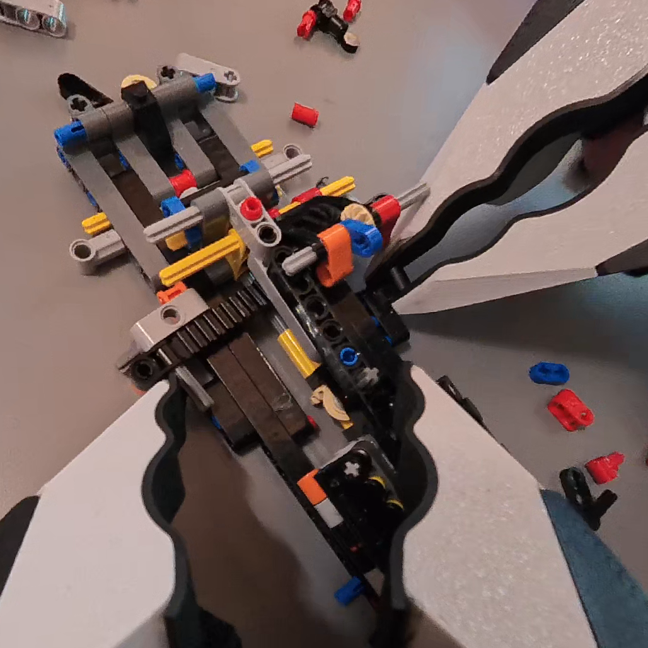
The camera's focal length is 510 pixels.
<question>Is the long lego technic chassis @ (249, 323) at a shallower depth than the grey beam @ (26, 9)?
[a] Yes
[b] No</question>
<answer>[a]</answer>
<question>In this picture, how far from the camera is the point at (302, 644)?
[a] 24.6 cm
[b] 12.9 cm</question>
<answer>[b]</answer>
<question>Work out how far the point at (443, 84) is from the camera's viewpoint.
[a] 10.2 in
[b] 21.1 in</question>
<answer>[a]</answer>
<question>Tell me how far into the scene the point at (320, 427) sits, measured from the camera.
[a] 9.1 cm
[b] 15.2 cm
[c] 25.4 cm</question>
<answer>[b]</answer>
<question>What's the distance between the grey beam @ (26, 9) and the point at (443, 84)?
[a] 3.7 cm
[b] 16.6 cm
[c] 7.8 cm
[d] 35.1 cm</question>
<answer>[b]</answer>
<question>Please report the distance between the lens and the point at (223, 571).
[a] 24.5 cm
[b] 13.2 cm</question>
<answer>[b]</answer>
